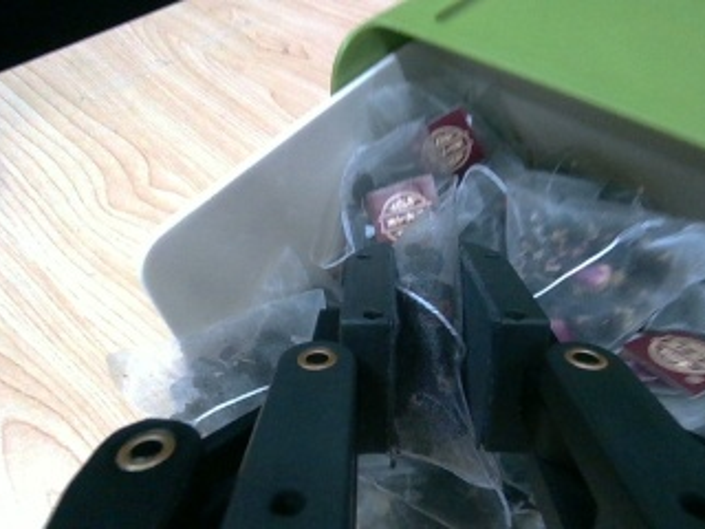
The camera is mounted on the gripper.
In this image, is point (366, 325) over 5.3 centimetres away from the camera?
Yes

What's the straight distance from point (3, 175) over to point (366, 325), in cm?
About 32 centimetres

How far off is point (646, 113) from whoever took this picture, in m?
About 0.10 metres

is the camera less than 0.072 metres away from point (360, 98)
No

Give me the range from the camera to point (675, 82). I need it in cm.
About 11 centimetres

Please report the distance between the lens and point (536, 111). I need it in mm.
About 152 millimetres

